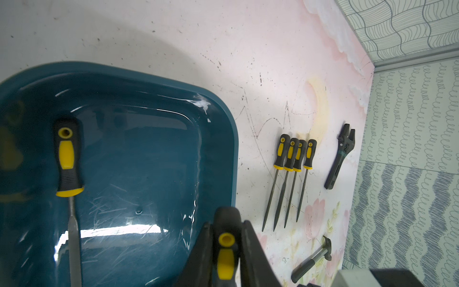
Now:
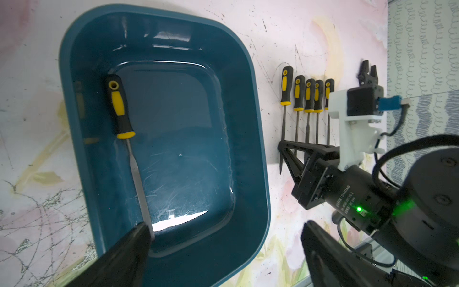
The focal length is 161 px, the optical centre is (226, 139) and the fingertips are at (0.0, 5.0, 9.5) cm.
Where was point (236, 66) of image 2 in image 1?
[220, 137]
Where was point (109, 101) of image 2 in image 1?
[55, 150]
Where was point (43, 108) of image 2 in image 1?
out of view
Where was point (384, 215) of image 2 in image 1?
out of view
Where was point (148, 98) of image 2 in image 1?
[113, 146]
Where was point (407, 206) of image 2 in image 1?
out of view
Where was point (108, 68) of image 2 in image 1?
[66, 108]
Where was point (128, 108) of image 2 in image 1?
[80, 158]
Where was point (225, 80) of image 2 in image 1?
[208, 135]
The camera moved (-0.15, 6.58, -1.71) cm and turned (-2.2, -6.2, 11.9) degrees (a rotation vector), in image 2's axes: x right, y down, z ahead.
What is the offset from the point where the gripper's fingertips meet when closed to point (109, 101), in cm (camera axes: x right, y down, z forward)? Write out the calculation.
In image 1: (55, 150)
Lens distortion: small
With the camera's turn undone = (55, 150) rotated by (2.2, 6.2, -11.9) degrees = (94, 173)
Shift in y = 173 - 101 = 72 px
Pixels from centre = 173 - 139 = 34 px
Depth = (focal length × move down - pixels from centre × move ahead) / shift = (161 × 6.58 - 34 × (-1.71)) / 72 = (1059.38 - (-58.14)) / 72 = 1117.52 / 72 = 15.5 cm
Right of the camera ≈ -11.2 cm
Down from the camera ≈ -3.5 cm
Offset = (right, down, depth) - fingertips = (-11.2, -3.5, 15.5) - (0.0, 5.0, 9.5) = (-11.2, -8.5, 6.0) cm
Between the fingers? no
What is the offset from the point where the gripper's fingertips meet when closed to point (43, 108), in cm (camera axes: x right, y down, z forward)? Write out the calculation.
In image 1: out of view, so can't triangulate
Depth by eye ≈ 15.0 cm
Right of the camera ≈ -17.1 cm
Down from the camera ≈ -2.7 cm
Offset = (right, down, depth) - fingertips = (-17.1, -2.7, 15.0) - (0.0, 5.0, 9.5) = (-17.1, -7.7, 5.5) cm
Between the fingers? no
